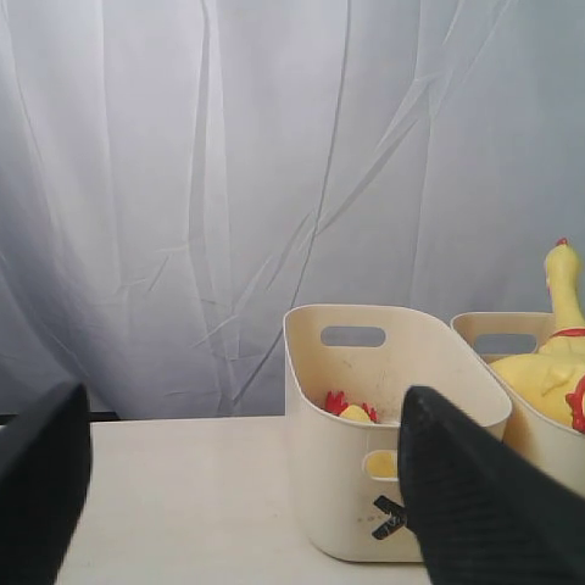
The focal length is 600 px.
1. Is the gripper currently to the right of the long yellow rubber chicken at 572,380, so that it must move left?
no
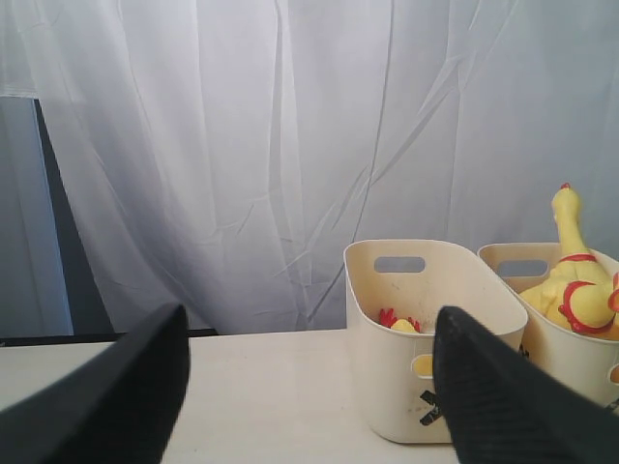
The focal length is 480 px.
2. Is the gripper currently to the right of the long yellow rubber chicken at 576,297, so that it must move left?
no
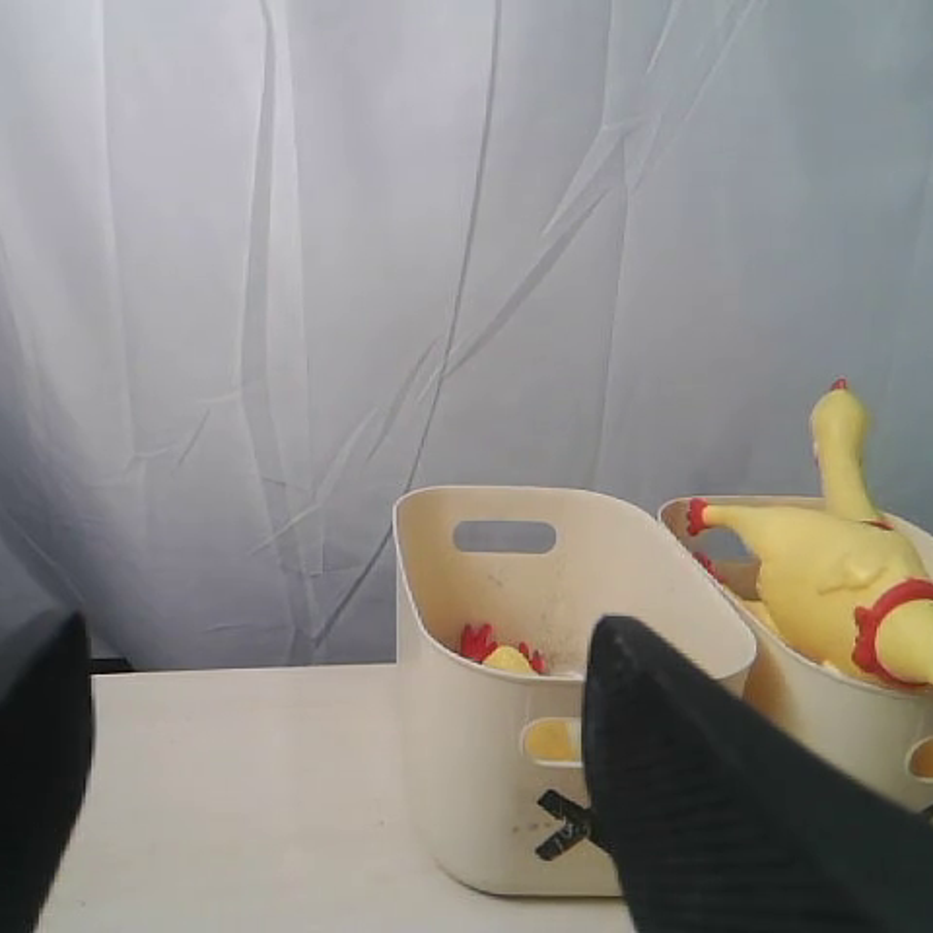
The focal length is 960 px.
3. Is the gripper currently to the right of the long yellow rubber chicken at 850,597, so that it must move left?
no
